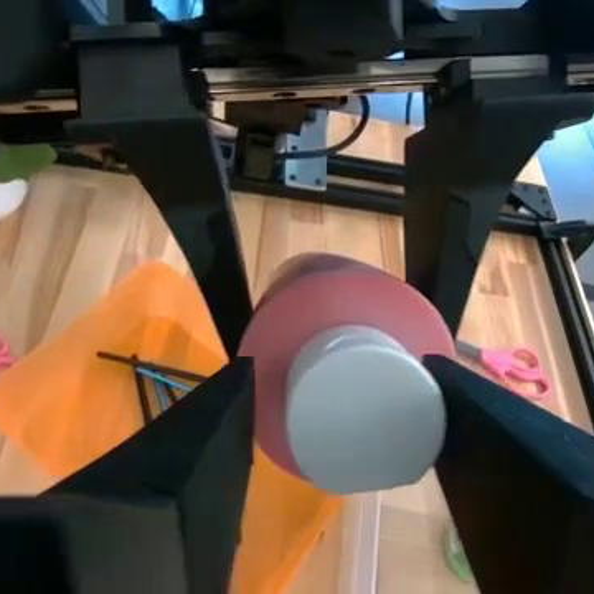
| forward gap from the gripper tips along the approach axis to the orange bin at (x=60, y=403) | 29.7 centimetres |
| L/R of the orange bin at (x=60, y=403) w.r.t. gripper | Left |
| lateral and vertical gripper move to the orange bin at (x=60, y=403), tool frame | Left: 21.3 centimetres, then down: 19.2 centimetres |
